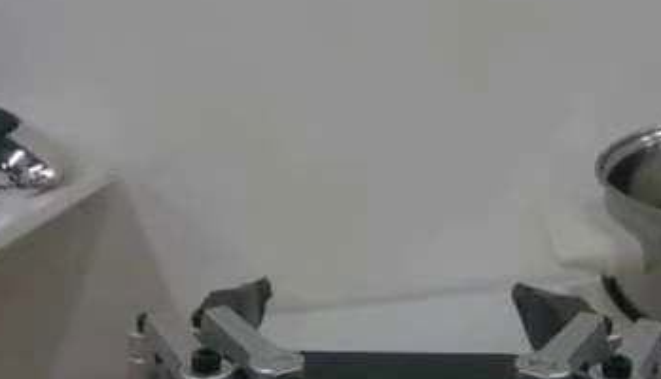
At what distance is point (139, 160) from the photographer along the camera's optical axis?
72.8 centimetres

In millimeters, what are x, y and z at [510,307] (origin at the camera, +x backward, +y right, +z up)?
(-665, 193, -125)

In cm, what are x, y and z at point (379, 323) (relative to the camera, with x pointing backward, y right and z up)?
(-68.8, 5.5, -14.4)

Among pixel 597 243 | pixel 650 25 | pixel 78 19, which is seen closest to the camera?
pixel 597 243

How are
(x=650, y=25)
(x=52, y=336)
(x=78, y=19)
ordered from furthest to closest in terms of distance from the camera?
(x=52, y=336)
(x=78, y=19)
(x=650, y=25)

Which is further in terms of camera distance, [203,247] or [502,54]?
[203,247]

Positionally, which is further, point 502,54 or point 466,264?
point 466,264

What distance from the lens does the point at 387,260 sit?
0.726m

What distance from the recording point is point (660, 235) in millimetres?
297

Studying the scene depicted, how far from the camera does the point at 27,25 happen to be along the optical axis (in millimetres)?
702

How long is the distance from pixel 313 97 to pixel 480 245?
0.826ft

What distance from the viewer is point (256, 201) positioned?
725 millimetres

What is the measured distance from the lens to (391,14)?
0.649 m

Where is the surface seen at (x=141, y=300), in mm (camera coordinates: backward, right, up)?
(-778, -227, -132)

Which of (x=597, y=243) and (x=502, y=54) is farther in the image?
(x=502, y=54)

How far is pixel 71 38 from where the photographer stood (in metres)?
0.699

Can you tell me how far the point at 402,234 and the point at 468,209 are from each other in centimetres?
8.0

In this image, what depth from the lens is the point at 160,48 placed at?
2.262 feet

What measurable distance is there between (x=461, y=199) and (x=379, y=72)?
169mm

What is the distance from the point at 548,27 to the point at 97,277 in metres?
0.595

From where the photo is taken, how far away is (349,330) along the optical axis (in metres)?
0.688

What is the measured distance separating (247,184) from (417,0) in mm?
279

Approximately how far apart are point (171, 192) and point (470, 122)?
350 millimetres
